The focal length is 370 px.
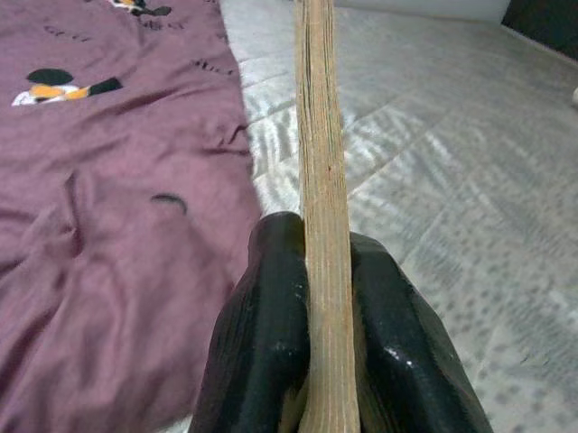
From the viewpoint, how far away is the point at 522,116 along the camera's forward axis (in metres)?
0.72

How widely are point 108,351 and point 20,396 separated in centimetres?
4.2

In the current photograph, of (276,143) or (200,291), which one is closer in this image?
(200,291)

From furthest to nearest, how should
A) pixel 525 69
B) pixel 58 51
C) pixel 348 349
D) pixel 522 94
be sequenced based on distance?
pixel 525 69
pixel 522 94
pixel 58 51
pixel 348 349

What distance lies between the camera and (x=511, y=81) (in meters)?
0.90

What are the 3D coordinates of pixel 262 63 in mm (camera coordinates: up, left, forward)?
(306, 56, 736)

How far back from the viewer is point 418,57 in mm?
936

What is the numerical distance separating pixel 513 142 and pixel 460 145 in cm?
12.0

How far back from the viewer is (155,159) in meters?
0.39

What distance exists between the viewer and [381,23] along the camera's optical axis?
1.18 meters

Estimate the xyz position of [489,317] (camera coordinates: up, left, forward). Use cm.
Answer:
(-9.2, -17.9, 33.0)

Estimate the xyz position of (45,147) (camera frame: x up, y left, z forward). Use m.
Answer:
(0.073, 0.261, 0.391)

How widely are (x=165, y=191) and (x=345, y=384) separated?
32.6cm

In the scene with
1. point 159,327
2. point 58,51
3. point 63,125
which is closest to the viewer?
point 159,327

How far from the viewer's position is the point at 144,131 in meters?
0.44

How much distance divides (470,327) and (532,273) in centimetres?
11.8

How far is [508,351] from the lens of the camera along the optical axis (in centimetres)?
30.8

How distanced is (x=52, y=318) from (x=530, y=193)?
1.826 ft

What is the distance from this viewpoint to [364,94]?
0.69 metres

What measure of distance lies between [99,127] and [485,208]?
18.91 inches

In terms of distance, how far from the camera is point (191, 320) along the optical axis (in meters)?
0.24

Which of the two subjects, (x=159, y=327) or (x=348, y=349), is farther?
(x=159, y=327)

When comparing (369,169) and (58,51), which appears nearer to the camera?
(369,169)
